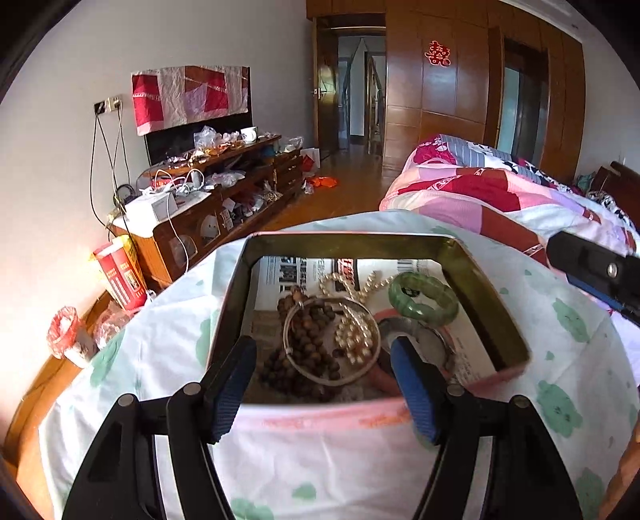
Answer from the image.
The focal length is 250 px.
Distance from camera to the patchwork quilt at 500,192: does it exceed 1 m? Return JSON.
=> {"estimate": false}
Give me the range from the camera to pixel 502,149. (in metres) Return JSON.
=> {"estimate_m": 2.473}
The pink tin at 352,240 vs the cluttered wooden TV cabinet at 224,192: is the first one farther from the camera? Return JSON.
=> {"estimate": false}
